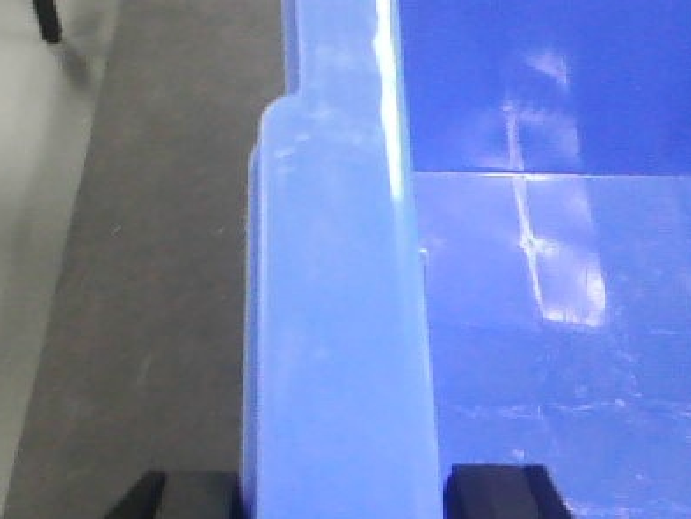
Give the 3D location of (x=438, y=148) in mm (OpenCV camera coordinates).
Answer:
(34, -41, 325)

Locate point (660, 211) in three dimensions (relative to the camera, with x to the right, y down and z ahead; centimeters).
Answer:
(11.7, -1.8, 33.1)

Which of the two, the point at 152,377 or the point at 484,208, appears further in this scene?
the point at 152,377

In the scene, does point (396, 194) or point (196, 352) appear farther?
point (196, 352)

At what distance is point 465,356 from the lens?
300mm

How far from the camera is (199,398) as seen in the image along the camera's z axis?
0.462 m

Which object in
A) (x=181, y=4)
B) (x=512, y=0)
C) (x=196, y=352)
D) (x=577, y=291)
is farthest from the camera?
(x=181, y=4)

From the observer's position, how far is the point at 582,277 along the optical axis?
316 mm

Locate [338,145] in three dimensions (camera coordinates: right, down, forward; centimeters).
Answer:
(-0.1, -1.4, 11.1)

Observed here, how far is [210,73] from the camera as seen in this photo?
2.041 ft

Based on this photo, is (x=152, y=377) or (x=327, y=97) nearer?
(x=327, y=97)

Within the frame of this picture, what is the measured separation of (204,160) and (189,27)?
14.8 cm

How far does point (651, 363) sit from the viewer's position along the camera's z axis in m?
0.304

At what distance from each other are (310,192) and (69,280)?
0.445 metres

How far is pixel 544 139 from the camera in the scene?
12.44 inches

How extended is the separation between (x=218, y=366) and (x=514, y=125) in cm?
22.4

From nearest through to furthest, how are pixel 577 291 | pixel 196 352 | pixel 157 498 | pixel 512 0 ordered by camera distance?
pixel 157 498, pixel 512 0, pixel 577 291, pixel 196 352

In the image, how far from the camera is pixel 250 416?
0.099m

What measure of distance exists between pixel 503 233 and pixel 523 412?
0.229 ft

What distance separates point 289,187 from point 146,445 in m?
0.377

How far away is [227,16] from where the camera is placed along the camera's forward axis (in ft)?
2.143

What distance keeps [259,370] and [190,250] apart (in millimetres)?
430

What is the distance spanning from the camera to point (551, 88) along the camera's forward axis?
0.293 metres
